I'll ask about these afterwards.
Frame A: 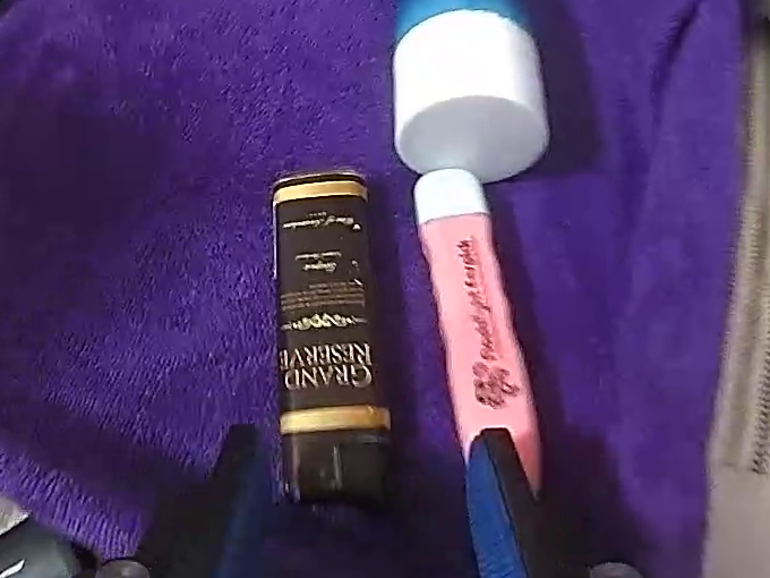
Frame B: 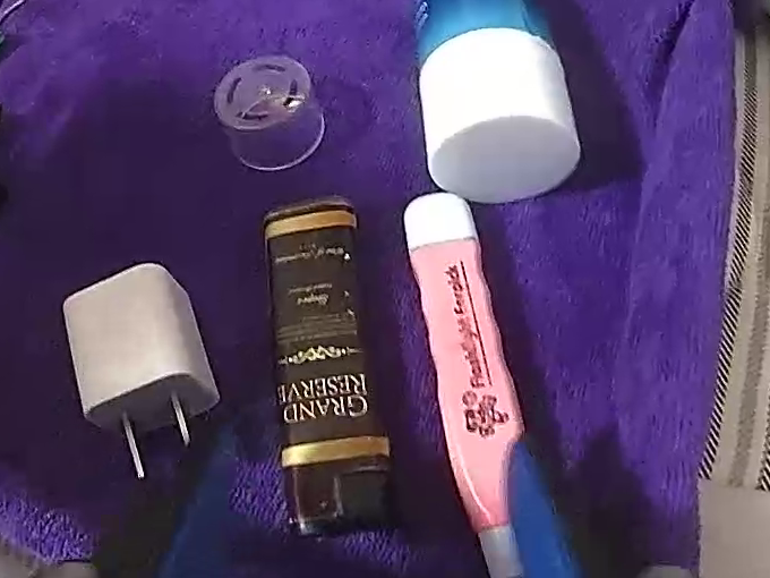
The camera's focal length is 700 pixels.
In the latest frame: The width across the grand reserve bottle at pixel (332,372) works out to 2cm.
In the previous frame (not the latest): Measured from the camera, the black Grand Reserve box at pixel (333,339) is 15cm away.
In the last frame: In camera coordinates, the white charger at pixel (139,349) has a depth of 14cm.
